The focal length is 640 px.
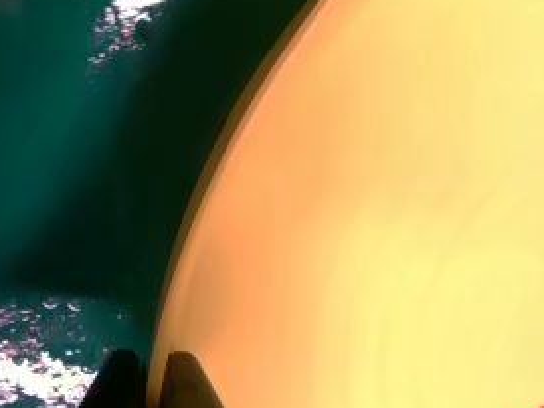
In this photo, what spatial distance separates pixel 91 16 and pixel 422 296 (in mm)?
76

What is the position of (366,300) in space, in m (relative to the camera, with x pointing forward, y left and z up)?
(0.118, -0.016, -0.016)

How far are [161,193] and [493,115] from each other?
5.8 cm

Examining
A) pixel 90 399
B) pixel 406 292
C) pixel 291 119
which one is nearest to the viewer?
pixel 90 399

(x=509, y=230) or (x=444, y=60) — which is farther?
(x=509, y=230)

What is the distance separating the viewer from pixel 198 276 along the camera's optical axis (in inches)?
3.85

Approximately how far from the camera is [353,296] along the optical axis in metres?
0.116

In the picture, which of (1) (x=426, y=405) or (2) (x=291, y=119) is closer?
(2) (x=291, y=119)

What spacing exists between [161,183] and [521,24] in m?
0.064

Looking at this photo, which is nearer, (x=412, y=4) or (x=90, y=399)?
(x=90, y=399)

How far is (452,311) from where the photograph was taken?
0.423ft

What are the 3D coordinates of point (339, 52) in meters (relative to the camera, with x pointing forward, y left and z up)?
(0.097, -0.010, 0.023)

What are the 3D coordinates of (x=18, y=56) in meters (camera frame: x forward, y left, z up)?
(0.090, 0.038, 0.022)

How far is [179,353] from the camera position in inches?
3.60

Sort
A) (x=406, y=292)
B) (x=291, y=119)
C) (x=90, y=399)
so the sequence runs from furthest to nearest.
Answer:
(x=406, y=292) > (x=291, y=119) > (x=90, y=399)

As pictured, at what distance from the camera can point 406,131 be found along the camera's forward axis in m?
0.110

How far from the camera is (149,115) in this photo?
0.101 metres

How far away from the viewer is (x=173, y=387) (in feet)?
0.265

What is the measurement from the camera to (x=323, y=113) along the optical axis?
101mm

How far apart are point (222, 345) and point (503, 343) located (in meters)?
0.062

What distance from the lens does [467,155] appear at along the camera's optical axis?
118 mm

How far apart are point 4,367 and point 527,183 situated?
9.8 centimetres

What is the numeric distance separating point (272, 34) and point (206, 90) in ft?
0.045
